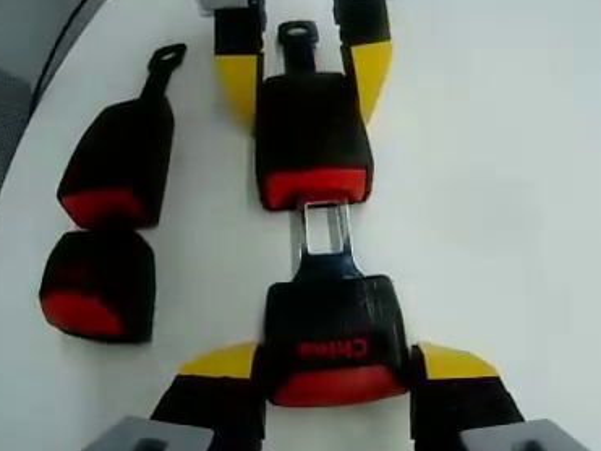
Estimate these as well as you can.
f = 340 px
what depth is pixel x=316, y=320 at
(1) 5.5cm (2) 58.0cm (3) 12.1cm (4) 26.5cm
3
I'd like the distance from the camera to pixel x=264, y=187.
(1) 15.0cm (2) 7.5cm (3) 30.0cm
1
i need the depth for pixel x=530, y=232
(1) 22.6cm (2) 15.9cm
2
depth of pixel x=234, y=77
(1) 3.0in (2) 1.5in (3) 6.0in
3
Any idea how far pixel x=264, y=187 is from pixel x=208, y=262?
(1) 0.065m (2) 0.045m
2
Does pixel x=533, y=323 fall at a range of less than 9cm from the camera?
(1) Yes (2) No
2
